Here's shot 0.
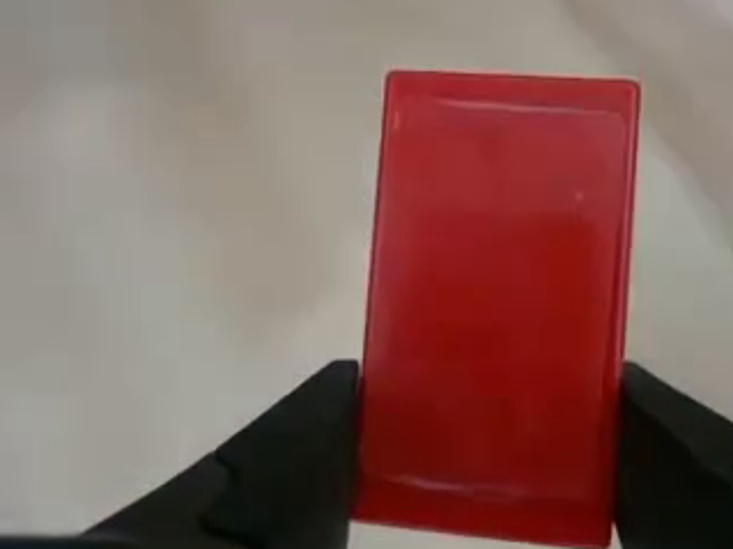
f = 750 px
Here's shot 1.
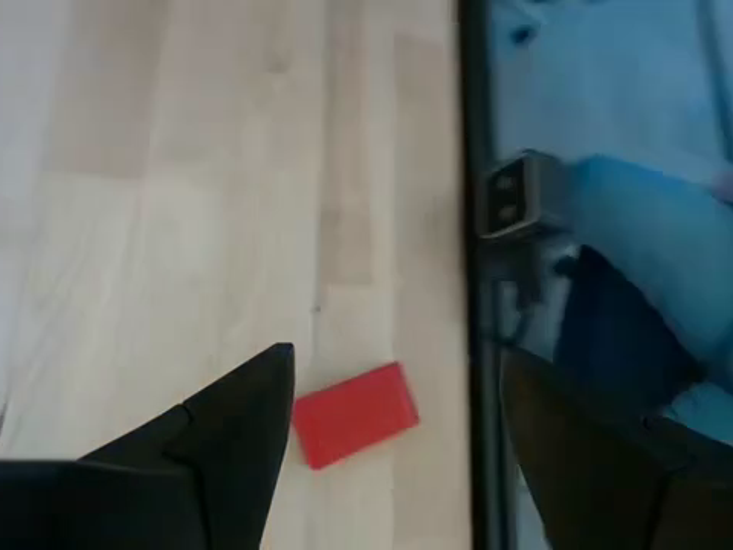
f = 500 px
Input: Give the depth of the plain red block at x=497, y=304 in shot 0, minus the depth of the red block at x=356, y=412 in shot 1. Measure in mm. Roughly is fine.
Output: -145 mm
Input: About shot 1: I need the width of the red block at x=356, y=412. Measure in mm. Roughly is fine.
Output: 35 mm
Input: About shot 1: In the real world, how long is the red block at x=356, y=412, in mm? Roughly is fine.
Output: 63 mm
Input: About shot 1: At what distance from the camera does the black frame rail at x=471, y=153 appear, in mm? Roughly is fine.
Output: 322 mm
